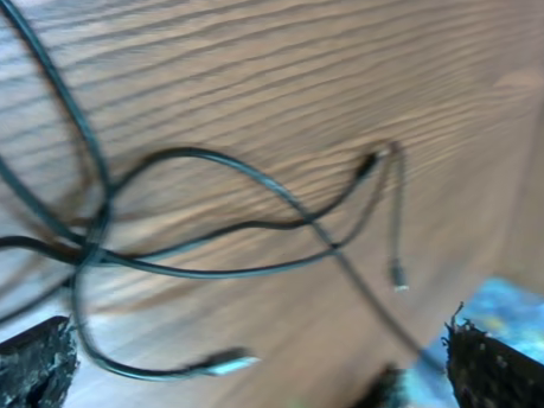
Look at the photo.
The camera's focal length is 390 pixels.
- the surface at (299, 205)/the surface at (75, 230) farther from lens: the surface at (299, 205)
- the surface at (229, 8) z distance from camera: 19.3 centimetres
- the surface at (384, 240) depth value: 40.1 centimetres
